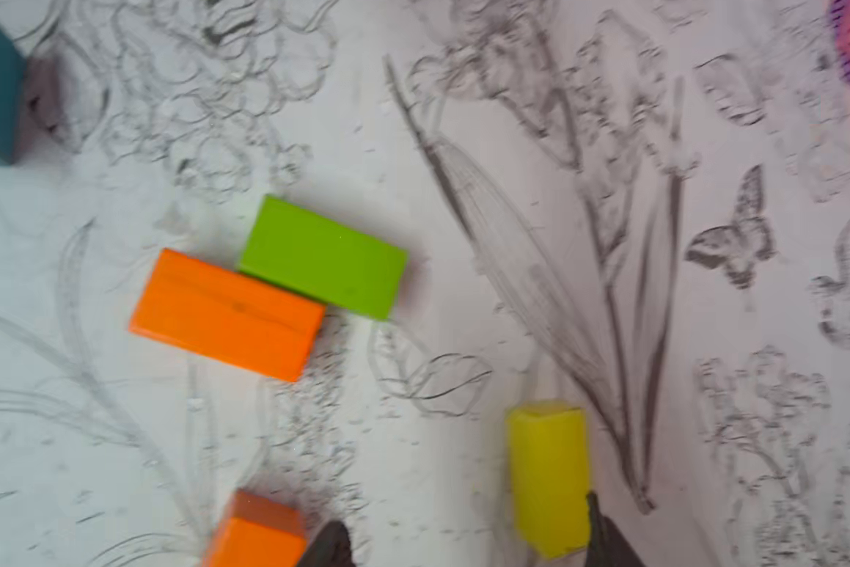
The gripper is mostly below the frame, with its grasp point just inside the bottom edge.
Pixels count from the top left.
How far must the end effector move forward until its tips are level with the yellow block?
103mm.
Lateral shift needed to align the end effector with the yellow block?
Right: 37mm.
